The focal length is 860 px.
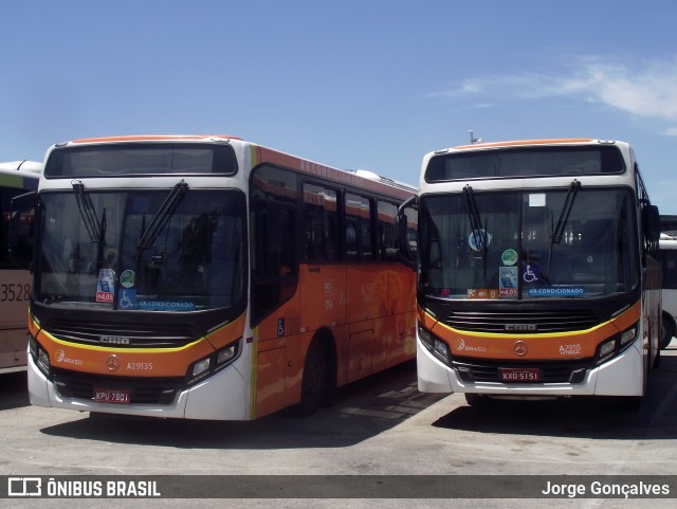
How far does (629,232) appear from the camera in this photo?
1010 centimetres

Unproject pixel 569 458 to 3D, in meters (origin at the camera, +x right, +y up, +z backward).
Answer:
(2.41, -2.13, -9.01)

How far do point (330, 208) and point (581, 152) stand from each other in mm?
3467

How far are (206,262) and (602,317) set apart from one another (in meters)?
4.53

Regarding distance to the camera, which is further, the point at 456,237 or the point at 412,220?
the point at 412,220

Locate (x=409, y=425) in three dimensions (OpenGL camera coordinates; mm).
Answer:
(909, -2181, -11000)

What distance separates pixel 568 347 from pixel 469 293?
131 centimetres

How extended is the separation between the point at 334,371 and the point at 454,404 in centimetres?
210

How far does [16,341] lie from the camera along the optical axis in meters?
12.7

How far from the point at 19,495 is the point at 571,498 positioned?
4593 millimetres

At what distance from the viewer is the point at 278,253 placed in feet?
33.1

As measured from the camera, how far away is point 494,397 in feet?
38.6

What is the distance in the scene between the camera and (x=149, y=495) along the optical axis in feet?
23.5

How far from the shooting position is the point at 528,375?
10.1m

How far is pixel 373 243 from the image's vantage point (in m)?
13.7

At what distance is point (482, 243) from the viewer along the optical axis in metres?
10.4

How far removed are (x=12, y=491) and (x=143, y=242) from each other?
119 inches

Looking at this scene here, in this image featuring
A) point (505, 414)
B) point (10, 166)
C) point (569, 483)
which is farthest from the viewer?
point (10, 166)

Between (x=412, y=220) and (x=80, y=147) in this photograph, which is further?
(x=412, y=220)

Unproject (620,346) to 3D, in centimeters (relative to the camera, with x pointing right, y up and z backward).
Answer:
(324, -106, -994)

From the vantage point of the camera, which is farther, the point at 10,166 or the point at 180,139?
the point at 10,166

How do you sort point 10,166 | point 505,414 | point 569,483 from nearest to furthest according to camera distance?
point 569,483, point 505,414, point 10,166

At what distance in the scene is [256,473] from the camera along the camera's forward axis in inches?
316
